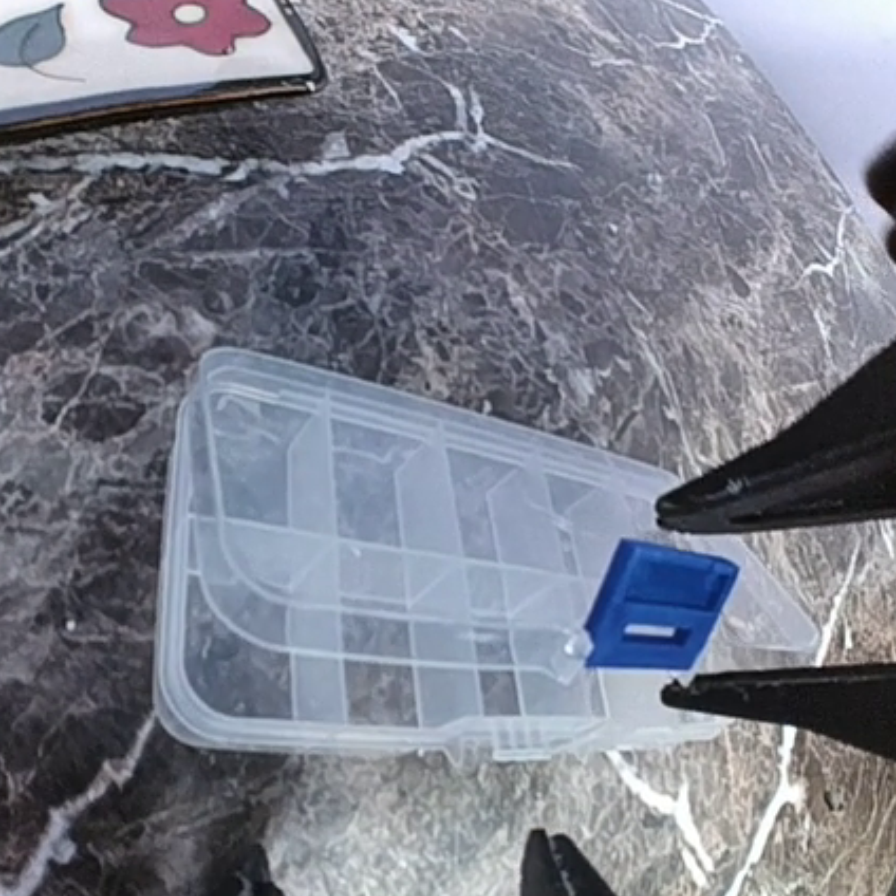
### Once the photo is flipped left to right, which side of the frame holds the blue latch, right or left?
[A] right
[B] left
[B]

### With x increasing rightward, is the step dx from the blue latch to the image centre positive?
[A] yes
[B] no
[B]

